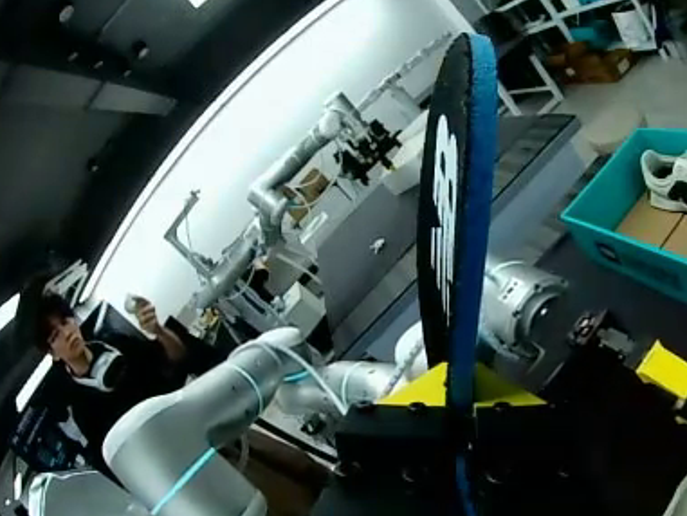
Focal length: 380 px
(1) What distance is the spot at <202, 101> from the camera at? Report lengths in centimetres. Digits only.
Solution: 425.7
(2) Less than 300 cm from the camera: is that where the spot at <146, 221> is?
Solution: no
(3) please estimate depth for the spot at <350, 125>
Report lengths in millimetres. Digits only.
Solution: 1547
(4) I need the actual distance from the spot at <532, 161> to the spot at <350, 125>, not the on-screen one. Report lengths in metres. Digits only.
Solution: 0.769
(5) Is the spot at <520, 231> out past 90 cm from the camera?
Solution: yes
